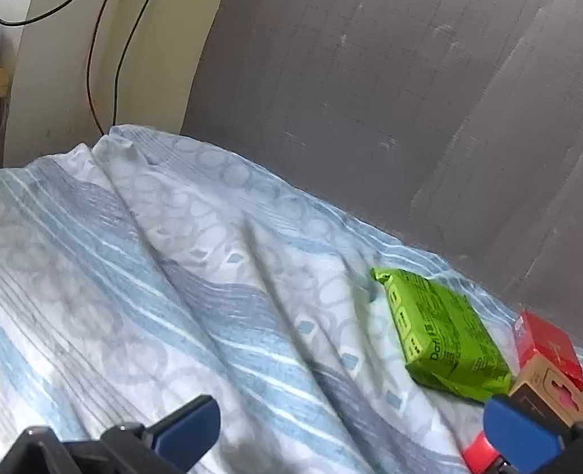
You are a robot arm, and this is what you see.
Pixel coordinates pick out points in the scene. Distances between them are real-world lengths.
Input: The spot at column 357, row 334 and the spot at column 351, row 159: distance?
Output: 21.7 centimeters
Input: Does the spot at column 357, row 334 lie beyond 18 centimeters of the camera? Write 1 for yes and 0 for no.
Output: 1
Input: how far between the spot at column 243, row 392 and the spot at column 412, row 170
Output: 28.6 centimeters
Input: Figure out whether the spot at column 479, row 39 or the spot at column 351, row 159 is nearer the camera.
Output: The spot at column 479, row 39
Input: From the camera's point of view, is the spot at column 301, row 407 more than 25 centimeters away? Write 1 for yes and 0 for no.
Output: 0
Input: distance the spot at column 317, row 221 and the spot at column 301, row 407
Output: 22.9 centimeters
